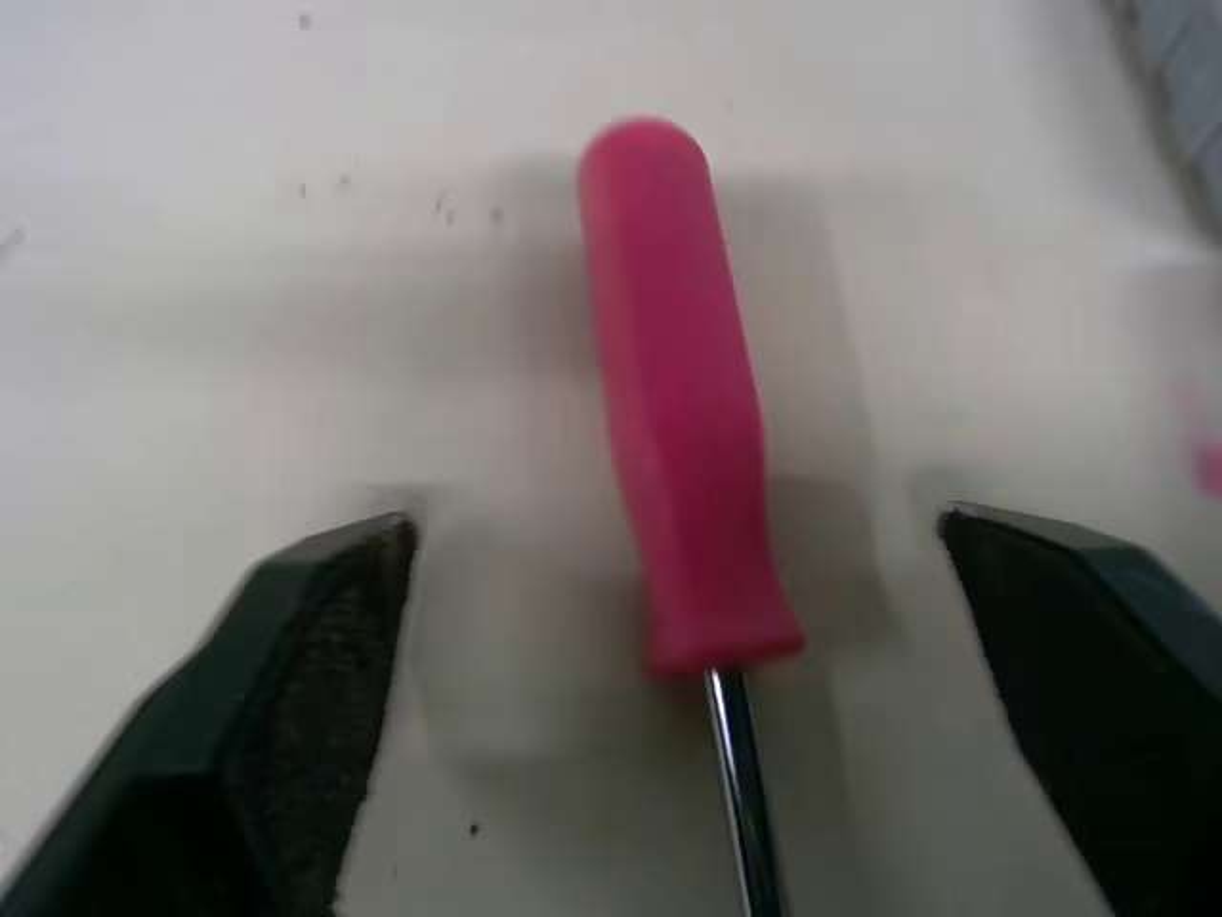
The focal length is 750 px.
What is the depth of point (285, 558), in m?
0.075
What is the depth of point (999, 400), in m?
0.118
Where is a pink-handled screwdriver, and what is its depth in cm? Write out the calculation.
Position in the image: (684, 440)
Opposite edges: (634, 530), (764, 508)
Apparent size = √((764 − 634)² + (530 − 508)²) = 132 px
Physical size ≈ 1.6 cm
Distance from the camera = focal length × physical size / apparent size = 750 × 1.6 / 132 = 9.1 cm
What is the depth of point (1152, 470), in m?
0.115
